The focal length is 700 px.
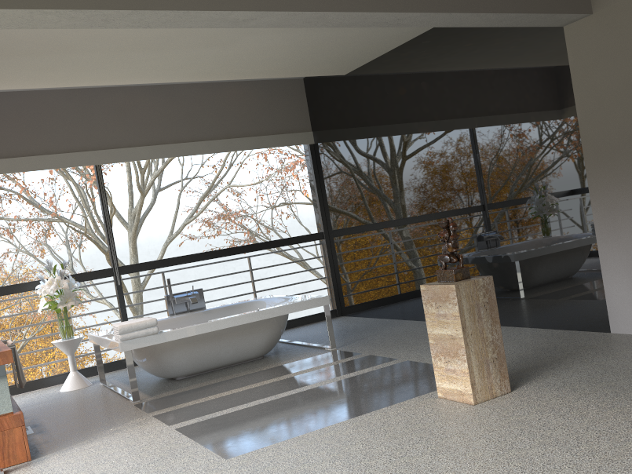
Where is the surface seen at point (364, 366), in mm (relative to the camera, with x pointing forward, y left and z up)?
(5494, -386, -1023)

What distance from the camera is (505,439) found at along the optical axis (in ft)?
10.8

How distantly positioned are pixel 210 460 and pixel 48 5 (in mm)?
2405

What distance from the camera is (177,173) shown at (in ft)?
31.4

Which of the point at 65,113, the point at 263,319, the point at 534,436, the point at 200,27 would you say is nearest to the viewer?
the point at 534,436

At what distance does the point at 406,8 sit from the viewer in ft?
13.6

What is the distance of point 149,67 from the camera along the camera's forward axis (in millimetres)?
6209

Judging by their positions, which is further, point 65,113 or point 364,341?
point 65,113

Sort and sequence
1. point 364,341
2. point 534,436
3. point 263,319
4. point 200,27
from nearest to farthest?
point 534,436 < point 200,27 < point 263,319 < point 364,341

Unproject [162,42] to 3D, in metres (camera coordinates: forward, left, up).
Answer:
(5.54, 1.21, 1.53)

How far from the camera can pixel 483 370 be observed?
3.97 metres

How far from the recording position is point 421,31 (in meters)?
6.49

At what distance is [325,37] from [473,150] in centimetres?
165

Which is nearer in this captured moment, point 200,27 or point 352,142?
point 200,27

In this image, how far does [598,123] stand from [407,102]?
2.27 metres

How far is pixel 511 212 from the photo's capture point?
5.90 m

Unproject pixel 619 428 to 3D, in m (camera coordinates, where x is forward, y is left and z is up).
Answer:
(3.17, -1.40, -0.88)

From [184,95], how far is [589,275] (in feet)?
15.8

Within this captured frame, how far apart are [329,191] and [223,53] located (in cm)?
277

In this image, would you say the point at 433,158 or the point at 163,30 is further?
the point at 433,158

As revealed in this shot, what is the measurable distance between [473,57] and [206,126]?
130 inches

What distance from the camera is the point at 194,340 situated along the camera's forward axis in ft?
19.9

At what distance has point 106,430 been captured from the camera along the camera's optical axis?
15.8ft
